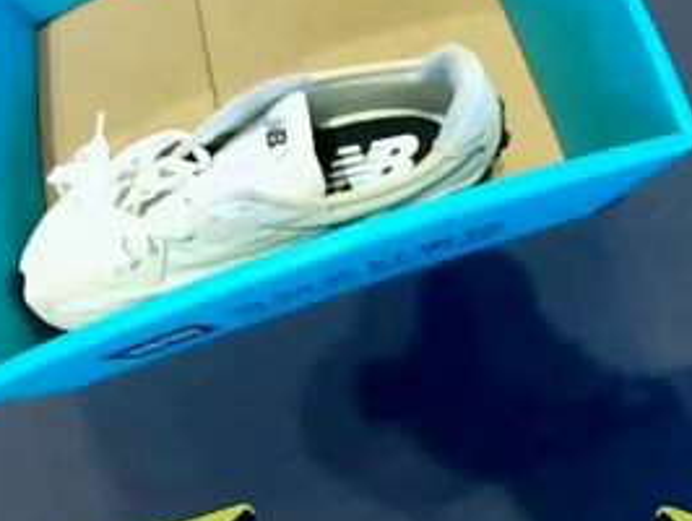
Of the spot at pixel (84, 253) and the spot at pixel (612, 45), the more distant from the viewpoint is the spot at pixel (84, 253).
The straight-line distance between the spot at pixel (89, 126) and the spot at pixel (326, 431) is 0.27 meters.
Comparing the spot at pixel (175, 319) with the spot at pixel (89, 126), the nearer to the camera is the spot at pixel (175, 319).
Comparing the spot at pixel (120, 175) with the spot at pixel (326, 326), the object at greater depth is the spot at pixel (326, 326).
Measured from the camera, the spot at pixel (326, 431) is 0.33 meters away.
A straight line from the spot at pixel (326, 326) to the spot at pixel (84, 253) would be 0.15 meters long.
